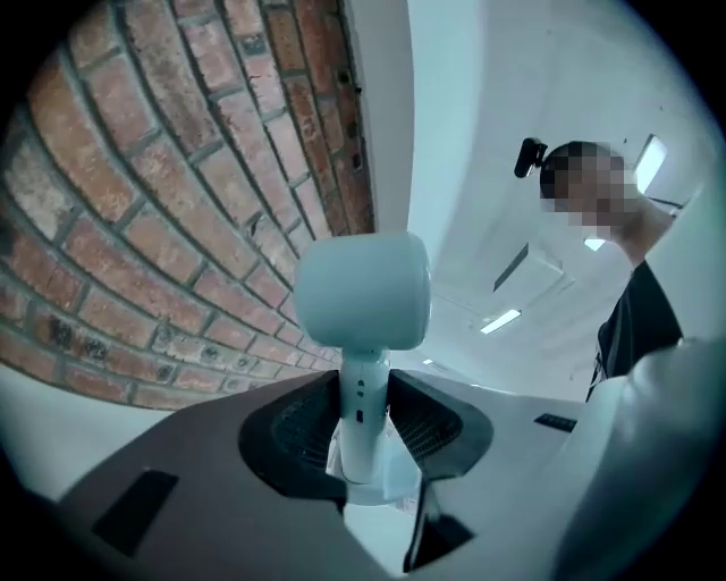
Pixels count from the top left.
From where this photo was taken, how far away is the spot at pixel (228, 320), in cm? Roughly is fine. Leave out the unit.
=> 26
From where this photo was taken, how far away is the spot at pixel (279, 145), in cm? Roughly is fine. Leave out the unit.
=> 20
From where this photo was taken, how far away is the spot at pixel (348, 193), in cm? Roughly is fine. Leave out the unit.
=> 39
